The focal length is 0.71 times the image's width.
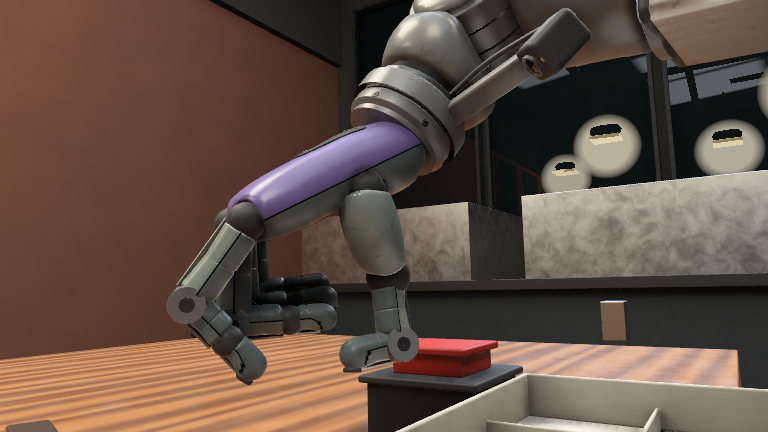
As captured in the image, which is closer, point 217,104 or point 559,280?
point 559,280

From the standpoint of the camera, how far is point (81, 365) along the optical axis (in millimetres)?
870

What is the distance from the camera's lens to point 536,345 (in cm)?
101.1

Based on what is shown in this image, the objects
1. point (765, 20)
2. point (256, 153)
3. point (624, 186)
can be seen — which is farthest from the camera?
point (256, 153)

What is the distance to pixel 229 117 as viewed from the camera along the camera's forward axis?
4534 mm

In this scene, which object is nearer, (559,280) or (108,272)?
(559,280)

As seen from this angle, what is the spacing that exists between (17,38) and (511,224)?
3036 millimetres

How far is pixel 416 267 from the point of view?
2.639 m

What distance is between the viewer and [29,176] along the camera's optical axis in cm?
319.0

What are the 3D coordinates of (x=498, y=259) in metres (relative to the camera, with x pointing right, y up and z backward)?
(0.582, -0.221, -2.794)

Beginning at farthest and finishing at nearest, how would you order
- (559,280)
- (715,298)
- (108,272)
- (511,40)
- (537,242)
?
(108,272) → (537,242) → (559,280) → (715,298) → (511,40)

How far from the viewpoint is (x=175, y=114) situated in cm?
408.5

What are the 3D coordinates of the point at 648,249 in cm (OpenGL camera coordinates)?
(101.3, -12.8, -210.5)

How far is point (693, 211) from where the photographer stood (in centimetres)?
203.7

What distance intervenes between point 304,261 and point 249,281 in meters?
2.794

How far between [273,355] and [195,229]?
3435mm

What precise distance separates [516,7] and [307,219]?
0.160 meters

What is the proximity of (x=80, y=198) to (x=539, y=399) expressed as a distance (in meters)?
3.613

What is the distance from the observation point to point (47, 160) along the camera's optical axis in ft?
10.771

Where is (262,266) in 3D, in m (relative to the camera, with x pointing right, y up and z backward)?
(-0.065, -0.027, -0.293)

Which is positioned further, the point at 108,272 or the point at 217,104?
the point at 217,104

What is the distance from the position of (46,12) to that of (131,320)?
1995mm

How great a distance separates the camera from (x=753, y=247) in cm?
192.7
